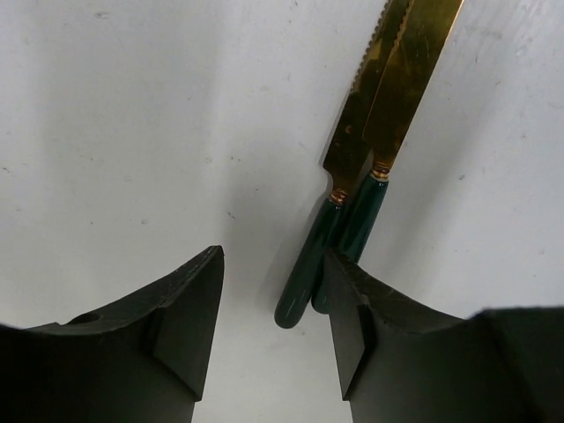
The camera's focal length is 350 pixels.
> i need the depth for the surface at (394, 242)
16.1 cm
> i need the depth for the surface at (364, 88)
12.4 cm
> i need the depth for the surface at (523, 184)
13.9 cm
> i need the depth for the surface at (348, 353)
9.4 cm
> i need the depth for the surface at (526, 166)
13.5 cm
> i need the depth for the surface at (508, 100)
12.3 cm
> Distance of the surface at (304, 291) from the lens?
17.4 cm
